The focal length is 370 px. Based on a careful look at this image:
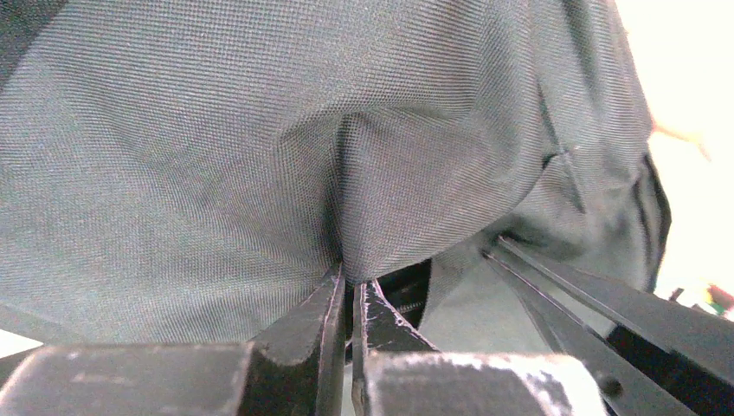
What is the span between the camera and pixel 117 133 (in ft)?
0.367

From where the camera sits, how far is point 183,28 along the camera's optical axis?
0.323ft

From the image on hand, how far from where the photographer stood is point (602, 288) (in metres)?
0.159

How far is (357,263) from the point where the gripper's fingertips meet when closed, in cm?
2.1

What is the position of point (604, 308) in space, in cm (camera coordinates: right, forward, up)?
(9.5, 15.1, -4.0)

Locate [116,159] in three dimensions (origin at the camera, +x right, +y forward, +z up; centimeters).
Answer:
(-8.0, 11.6, 1.6)

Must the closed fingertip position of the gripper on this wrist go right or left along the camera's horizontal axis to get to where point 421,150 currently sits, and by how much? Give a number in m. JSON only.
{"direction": "right", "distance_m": 0.025}

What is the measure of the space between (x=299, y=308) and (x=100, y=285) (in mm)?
85

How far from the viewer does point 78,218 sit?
0.122 m

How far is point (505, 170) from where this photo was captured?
0.153 metres

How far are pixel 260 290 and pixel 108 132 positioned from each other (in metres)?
0.071

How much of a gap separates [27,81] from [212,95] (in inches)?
2.15

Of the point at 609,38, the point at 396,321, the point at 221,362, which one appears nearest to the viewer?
the point at 221,362

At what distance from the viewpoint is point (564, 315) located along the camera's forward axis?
0.531 feet

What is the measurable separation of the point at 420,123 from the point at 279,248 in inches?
2.70

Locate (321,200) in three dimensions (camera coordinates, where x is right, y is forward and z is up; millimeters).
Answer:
(-18, 135, 3)

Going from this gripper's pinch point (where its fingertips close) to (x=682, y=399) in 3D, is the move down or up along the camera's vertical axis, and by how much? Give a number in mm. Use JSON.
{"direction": "down", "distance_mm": 42}

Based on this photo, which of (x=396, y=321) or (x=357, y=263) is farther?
(x=357, y=263)

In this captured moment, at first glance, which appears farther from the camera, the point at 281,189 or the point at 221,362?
the point at 281,189

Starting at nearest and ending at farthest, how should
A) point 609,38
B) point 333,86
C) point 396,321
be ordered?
point 396,321 < point 333,86 < point 609,38

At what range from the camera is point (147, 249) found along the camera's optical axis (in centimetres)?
12.8

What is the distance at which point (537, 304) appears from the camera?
0.575ft

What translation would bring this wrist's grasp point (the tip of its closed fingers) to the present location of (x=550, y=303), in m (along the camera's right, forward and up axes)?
(0.089, 0.022, -0.019)

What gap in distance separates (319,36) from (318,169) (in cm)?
4.2

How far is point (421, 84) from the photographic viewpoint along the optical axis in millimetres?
126

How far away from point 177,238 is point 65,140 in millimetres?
43

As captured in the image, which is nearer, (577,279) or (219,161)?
(219,161)
